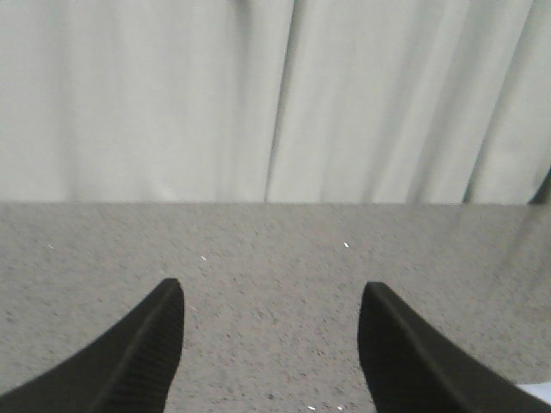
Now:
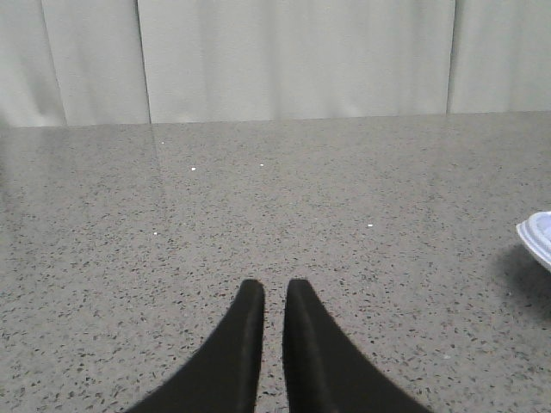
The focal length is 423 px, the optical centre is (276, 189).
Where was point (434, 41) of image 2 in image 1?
[256, 133]
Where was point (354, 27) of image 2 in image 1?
[171, 110]
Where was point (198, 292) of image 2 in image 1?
out of view
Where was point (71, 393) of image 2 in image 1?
out of view
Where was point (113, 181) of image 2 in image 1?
out of view
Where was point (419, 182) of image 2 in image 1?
[219, 347]
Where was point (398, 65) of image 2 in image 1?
[218, 153]
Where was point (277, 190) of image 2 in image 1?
hidden
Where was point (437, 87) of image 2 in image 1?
[257, 175]
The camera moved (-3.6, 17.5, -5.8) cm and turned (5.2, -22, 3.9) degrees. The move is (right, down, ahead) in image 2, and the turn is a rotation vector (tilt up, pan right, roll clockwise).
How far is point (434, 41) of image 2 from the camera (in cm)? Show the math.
In image 1: (256, 133)
Lens distortion: small
Without the rotation = (256, 133) rotated by (-5.2, 22, -3.9) degrees = (421, 166)
Shift in y = 166 − 41 = 125 px
Pixels from centre = 166 − 189 = -23 px
Depth = (focal length × move down − pixels from centre × move ahead) ÷ shift = (423 × 17.5 − (-23) × (-5.8)) ÷ 125 = (7402.5 − 133.4) ÷ 125 = 7269.1 ÷ 125 = 58.2 cm
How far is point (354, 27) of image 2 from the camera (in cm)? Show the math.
In image 1: (171, 110)
Lens distortion: small
Without the rotation = (171, 110) rotated by (-5.2, 22, -3.9) degrees = (332, 152)
Shift in y = 152 − 27 = 125 px
Pixels from centre = 152 − 189 = -37 px
Depth = (focal length × move down − pixels from centre × move ahead) ÷ shift = (423 × 17.5 − (-37) × (-5.8)) ÷ 125 = (7402.5 − 214.6) ÷ 125 = 7187.9 ÷ 125 = 57.5 cm
